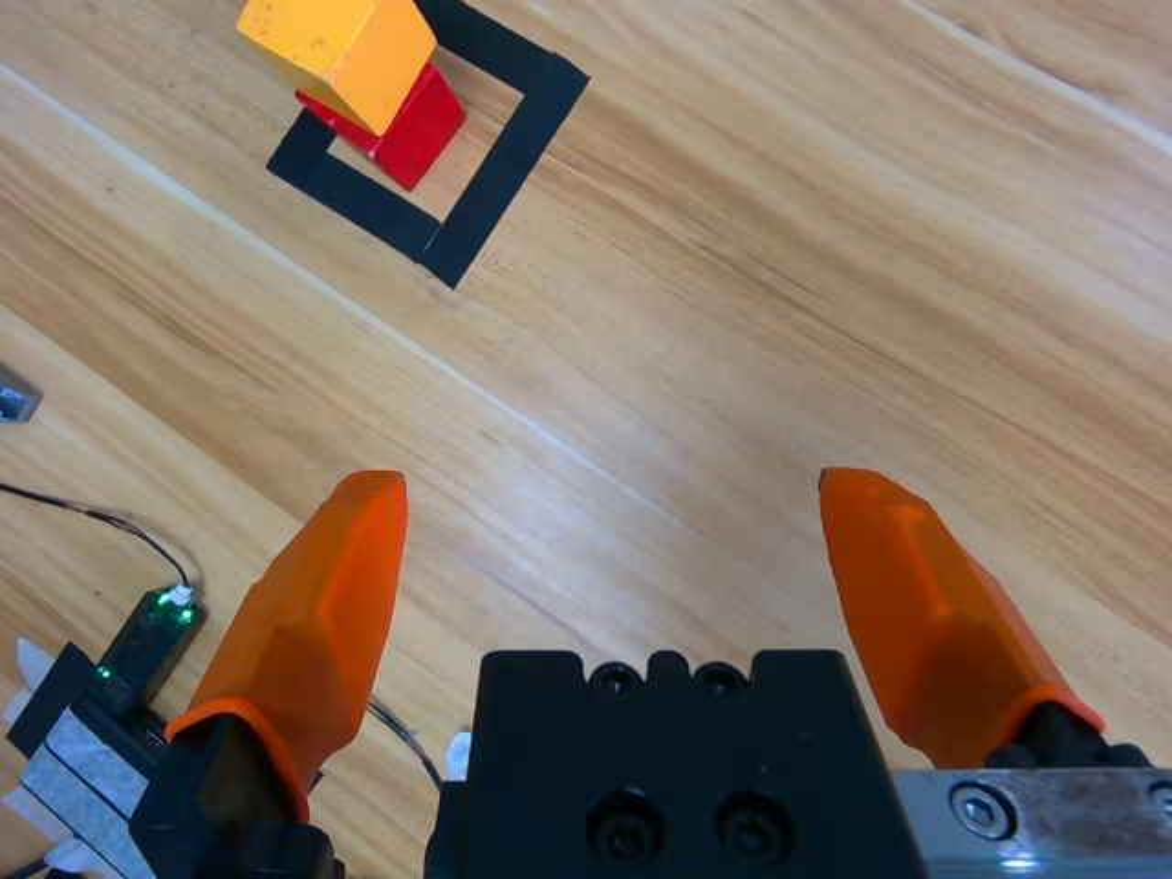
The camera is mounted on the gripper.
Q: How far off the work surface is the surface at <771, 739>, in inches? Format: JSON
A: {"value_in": 8.3}
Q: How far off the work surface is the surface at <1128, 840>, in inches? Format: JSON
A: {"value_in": 8.2}
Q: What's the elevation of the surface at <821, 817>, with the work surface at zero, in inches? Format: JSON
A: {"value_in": 8.6}
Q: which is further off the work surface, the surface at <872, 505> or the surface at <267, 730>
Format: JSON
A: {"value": "surface at <267, 730>"}
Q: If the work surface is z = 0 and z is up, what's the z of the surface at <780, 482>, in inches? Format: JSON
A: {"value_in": 0.0}
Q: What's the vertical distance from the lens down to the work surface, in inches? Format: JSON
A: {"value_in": 11.3}
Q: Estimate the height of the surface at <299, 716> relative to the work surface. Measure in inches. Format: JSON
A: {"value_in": 7.7}
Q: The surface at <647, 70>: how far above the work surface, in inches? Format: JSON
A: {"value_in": 0.0}
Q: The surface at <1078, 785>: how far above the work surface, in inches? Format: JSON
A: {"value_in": 8.1}
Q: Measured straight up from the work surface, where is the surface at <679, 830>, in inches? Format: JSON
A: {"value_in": 8.7}
